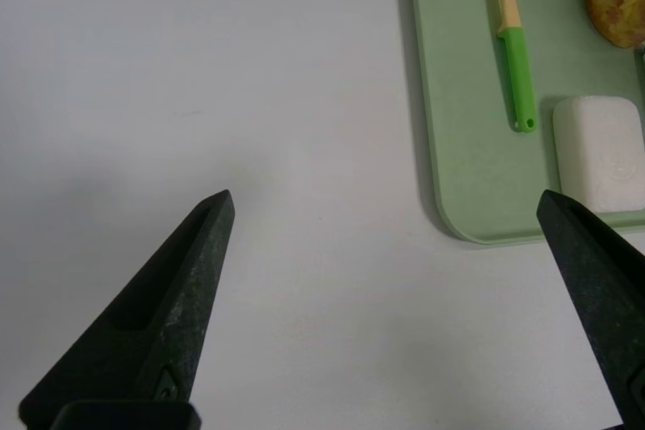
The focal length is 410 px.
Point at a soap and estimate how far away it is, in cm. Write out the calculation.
Location: (601, 154)
Edge pixels: (593, 95), (609, 213)
Apparent size = √((609 − 593)² + (213 − 95)²) = 119 px
Physical size ≈ 8.5 cm
Distance = focal length × physical size / apparent size = 410 × 8.5 / 119 = 29.3 cm
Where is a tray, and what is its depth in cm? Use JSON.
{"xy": [479, 174], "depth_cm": 28.8}
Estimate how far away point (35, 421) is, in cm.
6.0
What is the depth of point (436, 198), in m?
0.271
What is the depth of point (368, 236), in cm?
26.3
